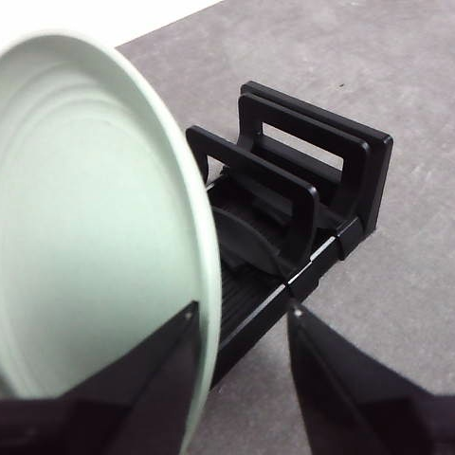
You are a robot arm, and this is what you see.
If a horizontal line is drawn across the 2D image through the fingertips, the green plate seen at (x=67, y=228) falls above it.
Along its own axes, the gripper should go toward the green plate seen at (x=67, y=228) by 8.0 centimeters left and 0.3 centimeters up.
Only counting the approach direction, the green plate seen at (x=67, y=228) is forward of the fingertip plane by 6.7 centimeters.
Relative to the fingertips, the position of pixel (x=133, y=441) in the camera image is lower.
